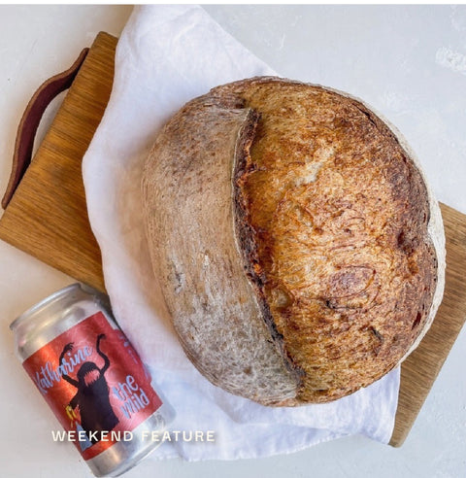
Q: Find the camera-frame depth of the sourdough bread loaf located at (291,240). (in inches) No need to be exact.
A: 18 in.
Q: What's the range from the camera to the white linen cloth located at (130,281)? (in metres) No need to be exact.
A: 0.57 m.
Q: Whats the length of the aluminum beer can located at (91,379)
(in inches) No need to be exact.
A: 5 in.
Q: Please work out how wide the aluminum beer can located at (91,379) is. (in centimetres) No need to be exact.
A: 7 cm.
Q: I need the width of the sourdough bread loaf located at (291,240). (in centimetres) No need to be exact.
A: 19 cm.
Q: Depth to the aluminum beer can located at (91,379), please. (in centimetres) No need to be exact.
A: 55 cm.
